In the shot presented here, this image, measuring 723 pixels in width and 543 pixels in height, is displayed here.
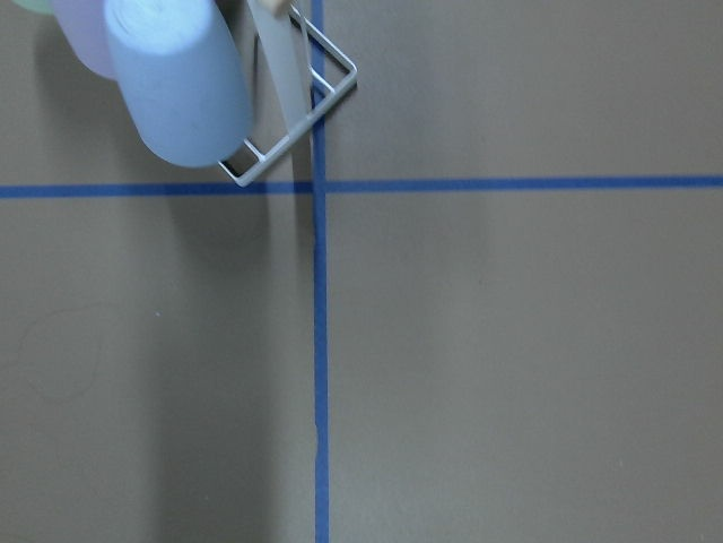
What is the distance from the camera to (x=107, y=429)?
0.399 m

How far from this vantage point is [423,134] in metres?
0.428

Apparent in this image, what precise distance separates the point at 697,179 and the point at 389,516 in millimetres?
364

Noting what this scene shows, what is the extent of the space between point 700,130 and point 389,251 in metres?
0.275

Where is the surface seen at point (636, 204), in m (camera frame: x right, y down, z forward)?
(0.226, -0.054, 0.427)

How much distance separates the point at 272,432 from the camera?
0.400 m

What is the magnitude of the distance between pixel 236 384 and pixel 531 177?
0.946 feet

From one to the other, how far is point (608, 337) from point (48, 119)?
19.28 inches

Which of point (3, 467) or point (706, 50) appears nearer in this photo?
point (3, 467)

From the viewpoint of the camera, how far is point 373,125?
42.7 cm

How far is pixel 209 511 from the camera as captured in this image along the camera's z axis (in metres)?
0.392

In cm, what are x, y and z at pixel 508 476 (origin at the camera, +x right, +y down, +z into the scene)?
(11.3, 15.9, 40.0)

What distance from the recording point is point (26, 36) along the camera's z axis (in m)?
0.438

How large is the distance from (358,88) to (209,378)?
0.261 m

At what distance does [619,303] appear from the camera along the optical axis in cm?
42.5

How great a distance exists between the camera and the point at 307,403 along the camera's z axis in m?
0.404

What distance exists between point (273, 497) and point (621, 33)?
0.466 m

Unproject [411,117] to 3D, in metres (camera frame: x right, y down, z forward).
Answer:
(0.041, -0.126, 0.429)

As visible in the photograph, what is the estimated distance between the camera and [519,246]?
431mm

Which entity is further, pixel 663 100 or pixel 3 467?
pixel 663 100
